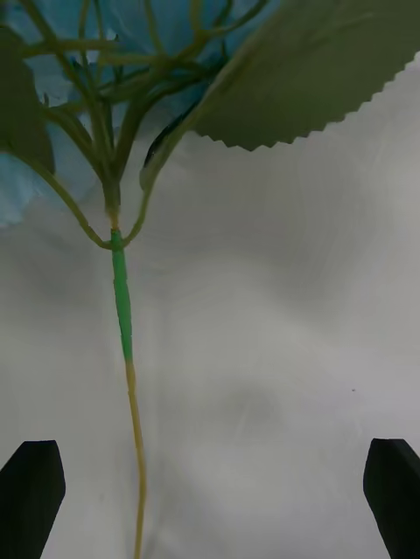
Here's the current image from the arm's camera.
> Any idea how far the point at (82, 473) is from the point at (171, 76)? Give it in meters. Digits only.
0.176
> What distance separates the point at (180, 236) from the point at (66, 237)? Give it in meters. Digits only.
0.049
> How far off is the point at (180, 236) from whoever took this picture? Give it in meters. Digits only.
0.140
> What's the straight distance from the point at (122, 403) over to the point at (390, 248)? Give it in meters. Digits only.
0.131
